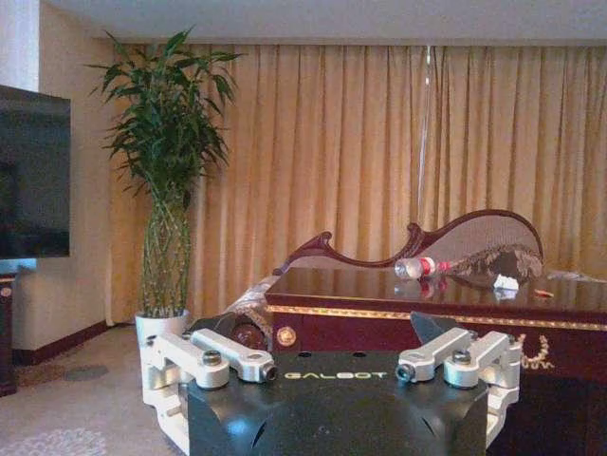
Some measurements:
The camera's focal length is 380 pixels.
Which of the two, the spot at (332, 45) or the bottle @ (424, 267), is further from the camera?
The spot at (332, 45)
Looking at this photo, is the spot at (144, 30) farther from the camera than the spot at (44, 171)? Yes or no?
Yes
I'm wondering how far the bottle @ (424, 267) is from the spot at (562, 21). Give it in m. Round it.
Roughly 2.4 meters
Tell me how far into the scene the spot at (106, 93) sits, measured from the camera. Give it in m. Round it.
Roughly 2.9 meters
How far off is the spot at (44, 171) from the spot at (144, 30), in m? Round it.
Roughly 1.3 meters
